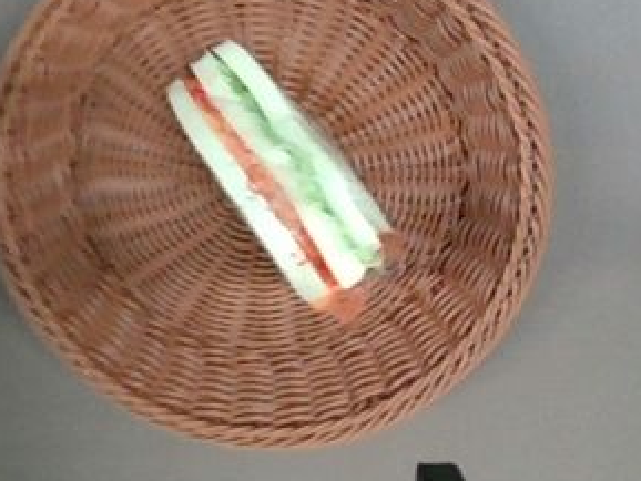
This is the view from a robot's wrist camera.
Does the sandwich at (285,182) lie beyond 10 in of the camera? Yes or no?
yes

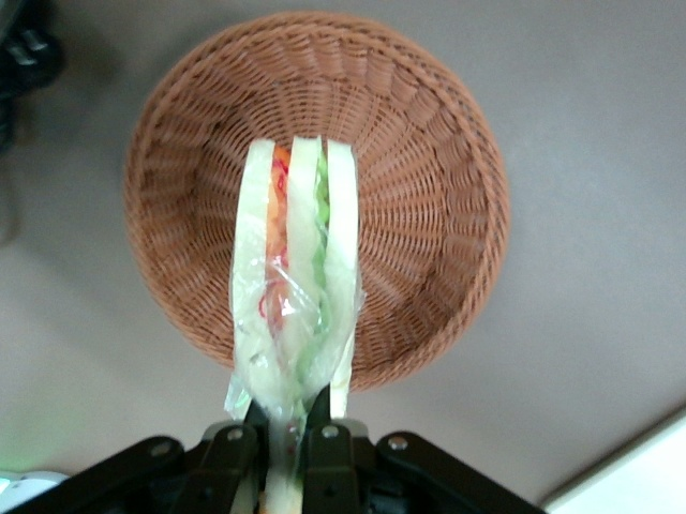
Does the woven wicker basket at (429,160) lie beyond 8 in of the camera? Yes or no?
yes

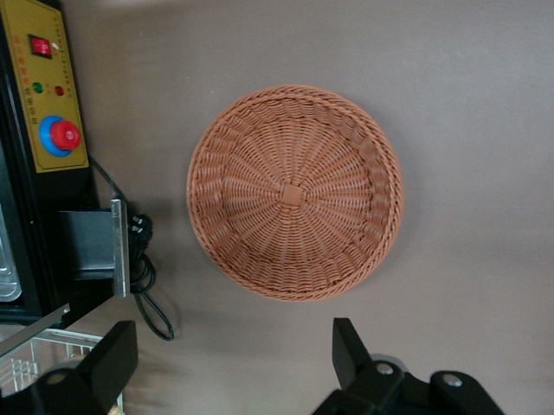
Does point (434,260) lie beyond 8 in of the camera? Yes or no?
yes

